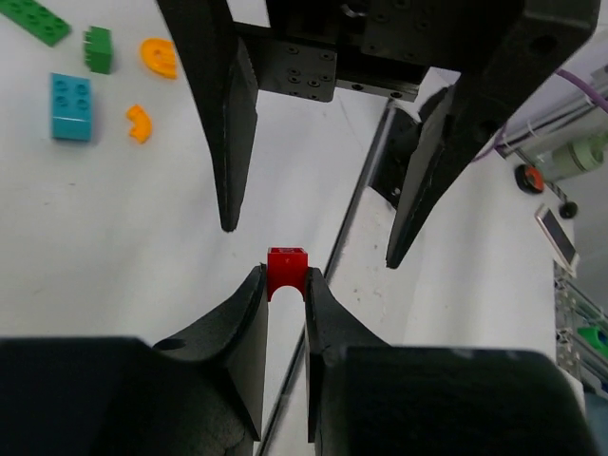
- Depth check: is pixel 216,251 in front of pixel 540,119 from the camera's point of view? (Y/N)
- Y
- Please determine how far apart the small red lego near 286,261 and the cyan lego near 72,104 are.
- 0.300 meters
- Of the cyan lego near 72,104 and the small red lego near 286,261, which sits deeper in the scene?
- the cyan lego
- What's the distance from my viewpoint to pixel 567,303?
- 0.757 meters
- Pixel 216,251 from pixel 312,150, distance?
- 0.211 meters
